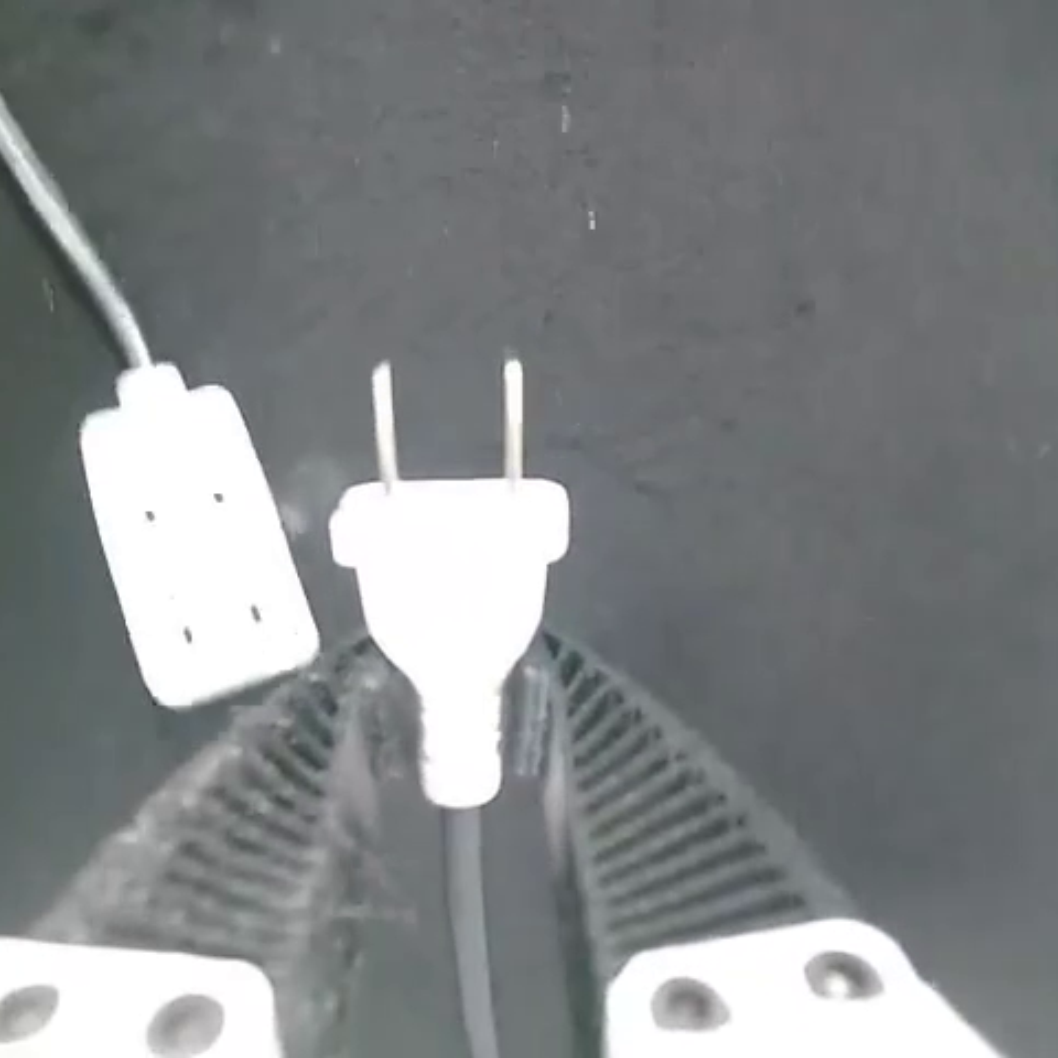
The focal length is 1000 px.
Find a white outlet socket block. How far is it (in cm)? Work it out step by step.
Location: (192, 541)
Edge pixels: (135, 369), (241, 689)
Apparent span = √((241 − 135)² + (689 − 369)²) = 337 px
Actual span ≈ 6.1 cm
Distance from the camera = focal length × actual span ÷ apparent span = 1000 × 6.1 ÷ 337 = 18.1 cm
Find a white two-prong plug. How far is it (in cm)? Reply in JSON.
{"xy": [450, 552], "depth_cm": 11.7}
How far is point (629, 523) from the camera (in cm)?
21.5
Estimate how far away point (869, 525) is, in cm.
22.9
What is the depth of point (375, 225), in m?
0.207
